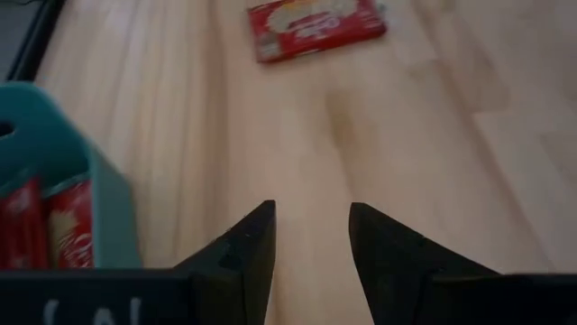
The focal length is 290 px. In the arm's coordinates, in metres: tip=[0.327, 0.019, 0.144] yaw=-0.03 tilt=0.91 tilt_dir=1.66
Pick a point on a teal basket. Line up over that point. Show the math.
Teal basket: pixel (45, 147)
Going straight down, the gripper lands at: (332, 283)
Offset right in the image ~ -0.245 m
Offset up in the image ~ 0.109 m
Image right, in the arm's axes = (cos(yaw), sin(yaw)) = (cos(-0.03), sin(-0.03)) = (1.000, -0.030)
Image up, in the arm's axes = (-sin(yaw), cos(yaw)) = (0.030, 1.000)
Move = offset right * image right + offset up * image up = -0.245 * (1.000, -0.030) + 0.109 * (0.030, 1.000) = (-0.242, 0.116) m
Goal = tip + move = (0.327, 0.019) + (-0.242, 0.116) = (0.085, 0.135) m
Length of the move = sqrt((-0.242)**2 + 0.116**2) = 0.268 m
Lined up already (within 0.02 m)? 0.268 >= 0.02, so no
